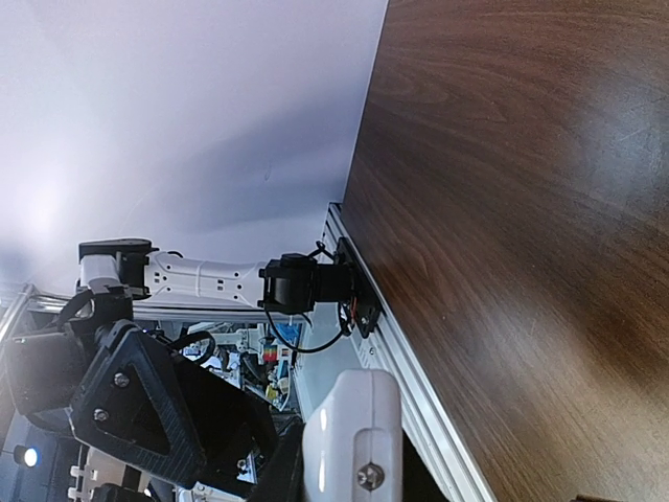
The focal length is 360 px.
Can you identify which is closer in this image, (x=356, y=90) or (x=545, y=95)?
(x=545, y=95)

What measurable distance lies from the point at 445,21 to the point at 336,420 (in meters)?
0.43

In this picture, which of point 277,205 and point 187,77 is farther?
point 277,205

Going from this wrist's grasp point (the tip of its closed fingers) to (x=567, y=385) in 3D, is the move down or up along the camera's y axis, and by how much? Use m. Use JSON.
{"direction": "down", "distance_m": 0.040}

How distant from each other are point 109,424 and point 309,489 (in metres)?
0.12

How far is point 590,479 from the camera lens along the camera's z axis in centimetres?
16.1

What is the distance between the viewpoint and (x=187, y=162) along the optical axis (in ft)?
1.99

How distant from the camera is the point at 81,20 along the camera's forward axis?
412 millimetres

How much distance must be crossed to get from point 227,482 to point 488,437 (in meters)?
0.22

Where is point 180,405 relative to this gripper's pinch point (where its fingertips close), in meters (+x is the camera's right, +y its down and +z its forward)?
(-0.065, 0.007, 0.030)

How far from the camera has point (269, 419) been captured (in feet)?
0.61

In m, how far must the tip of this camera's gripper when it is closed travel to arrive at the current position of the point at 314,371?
0.76

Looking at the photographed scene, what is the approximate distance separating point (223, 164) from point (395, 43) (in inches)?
14.73

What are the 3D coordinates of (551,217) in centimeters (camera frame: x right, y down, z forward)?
(15.4, -2.3, 22.6)

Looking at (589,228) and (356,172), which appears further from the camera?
(356,172)

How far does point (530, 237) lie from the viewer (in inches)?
9.68

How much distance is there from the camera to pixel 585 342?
0.19 meters

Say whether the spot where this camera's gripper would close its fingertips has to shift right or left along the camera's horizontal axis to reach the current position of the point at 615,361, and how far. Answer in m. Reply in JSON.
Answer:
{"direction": "right", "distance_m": 0.168}

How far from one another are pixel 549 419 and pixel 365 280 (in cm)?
35.9

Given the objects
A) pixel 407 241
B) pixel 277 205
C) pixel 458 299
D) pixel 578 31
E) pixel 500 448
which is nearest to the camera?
pixel 578 31

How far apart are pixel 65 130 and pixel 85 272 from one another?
33.0cm

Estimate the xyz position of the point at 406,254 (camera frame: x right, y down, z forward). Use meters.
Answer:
(0.082, 0.007, 0.434)

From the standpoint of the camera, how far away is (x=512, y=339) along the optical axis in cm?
25.6

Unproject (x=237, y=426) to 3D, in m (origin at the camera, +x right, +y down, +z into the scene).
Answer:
(-0.061, 0.105, 0.188)

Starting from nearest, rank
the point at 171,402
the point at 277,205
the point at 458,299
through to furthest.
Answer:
the point at 171,402 → the point at 458,299 → the point at 277,205

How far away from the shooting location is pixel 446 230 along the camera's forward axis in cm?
35.3

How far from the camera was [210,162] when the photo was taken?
62.0 cm
